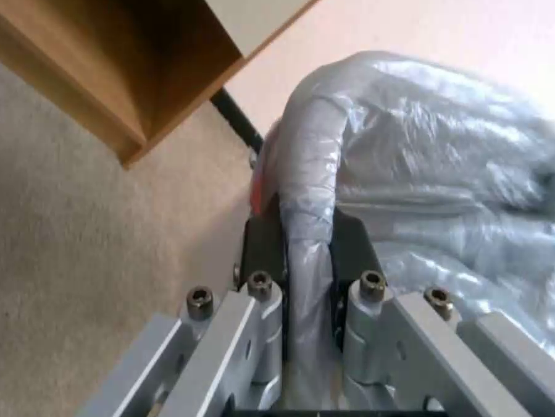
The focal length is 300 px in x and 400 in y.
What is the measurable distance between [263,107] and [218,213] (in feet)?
0.987

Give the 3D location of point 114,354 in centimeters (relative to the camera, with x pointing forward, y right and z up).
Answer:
(42.3, -23.2, -15.6)

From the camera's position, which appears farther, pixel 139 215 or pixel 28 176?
pixel 139 215

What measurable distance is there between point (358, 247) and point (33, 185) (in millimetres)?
453

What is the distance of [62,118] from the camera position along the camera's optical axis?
450mm

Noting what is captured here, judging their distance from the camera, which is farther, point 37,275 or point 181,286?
point 181,286

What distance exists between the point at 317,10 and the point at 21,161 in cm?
64.0

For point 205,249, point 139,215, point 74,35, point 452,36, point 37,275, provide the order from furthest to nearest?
point 452,36
point 205,249
point 139,215
point 74,35
point 37,275

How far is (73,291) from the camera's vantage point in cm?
39.7

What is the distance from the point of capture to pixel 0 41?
1.237 feet

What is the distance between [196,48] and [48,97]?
9.01 inches

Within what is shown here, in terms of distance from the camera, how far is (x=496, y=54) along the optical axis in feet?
2.841

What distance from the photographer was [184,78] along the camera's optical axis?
1.631 feet

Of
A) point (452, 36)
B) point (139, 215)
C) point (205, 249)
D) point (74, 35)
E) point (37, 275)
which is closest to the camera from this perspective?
point (37, 275)

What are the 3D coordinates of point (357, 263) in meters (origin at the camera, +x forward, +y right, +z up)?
(0.102, 0.027, -0.014)

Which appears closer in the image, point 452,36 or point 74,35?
point 74,35

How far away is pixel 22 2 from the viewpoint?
0.378 m

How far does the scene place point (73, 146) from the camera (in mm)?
454

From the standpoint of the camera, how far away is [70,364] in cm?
37.1

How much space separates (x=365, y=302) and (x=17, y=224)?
441 millimetres

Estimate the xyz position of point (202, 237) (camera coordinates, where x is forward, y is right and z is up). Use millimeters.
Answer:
(670, -167, -49)

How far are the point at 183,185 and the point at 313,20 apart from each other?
1.436 feet

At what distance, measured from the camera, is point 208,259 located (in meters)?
0.664
